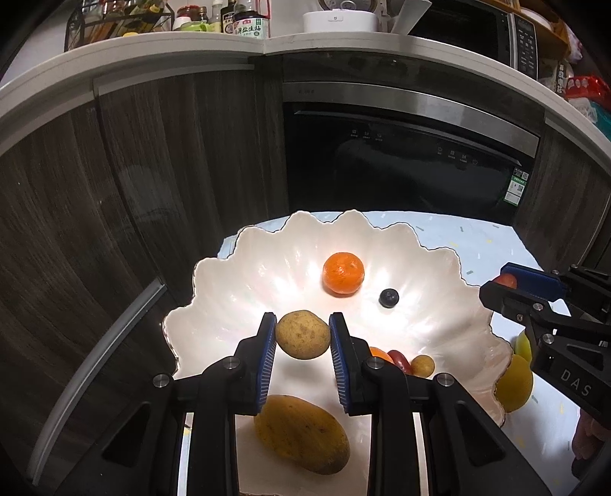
**If the built-in dishwasher slides right in the image, does the sideways gap between it and the small firm tan fruit at (303, 335) get smaller?**
No

**Would a coin placed midway between the built-in dishwasher and the small firm tan fruit at (303, 335) be on the left of the small firm tan fruit at (303, 335) in the photo?**
No

**In a camera frame with z pointing forward, is the z-offset from the built-in dishwasher to the small firm tan fruit at (303, 335) negative or positive?**
Negative

